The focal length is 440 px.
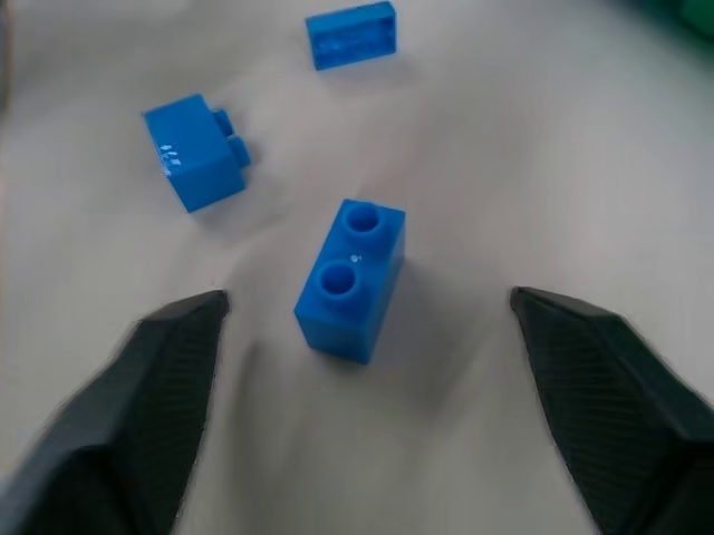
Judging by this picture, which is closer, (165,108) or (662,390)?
(662,390)

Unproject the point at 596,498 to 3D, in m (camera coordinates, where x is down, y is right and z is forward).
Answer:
(0.037, 0.039, 0.069)

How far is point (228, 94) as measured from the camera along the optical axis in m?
0.16

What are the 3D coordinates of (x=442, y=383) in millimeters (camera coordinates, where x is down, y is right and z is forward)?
(26, 20, 98)

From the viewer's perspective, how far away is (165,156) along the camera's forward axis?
12.1 cm

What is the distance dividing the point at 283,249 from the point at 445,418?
0.06m

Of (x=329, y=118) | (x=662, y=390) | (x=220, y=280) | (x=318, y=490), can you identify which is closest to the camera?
(x=662, y=390)

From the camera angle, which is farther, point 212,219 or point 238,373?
point 212,219

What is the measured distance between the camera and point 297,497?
0.288 feet

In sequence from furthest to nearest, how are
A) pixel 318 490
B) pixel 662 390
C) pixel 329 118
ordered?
pixel 329 118 → pixel 318 490 → pixel 662 390

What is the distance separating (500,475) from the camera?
0.277ft

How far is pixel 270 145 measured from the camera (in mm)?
142

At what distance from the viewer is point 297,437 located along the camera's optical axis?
9.4cm

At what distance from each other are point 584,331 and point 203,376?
69 millimetres

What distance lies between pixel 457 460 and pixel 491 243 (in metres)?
0.06

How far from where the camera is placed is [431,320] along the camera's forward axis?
0.11 m

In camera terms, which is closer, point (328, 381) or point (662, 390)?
point (662, 390)

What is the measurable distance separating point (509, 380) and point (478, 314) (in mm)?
17

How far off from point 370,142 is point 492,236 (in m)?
0.05

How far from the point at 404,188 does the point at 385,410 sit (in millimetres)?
63

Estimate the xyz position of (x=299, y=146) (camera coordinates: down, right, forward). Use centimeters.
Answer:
(-3.8, -1.6, 14.0)

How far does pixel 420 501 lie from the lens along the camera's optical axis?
0.09 metres

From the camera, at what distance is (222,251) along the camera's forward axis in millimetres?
121
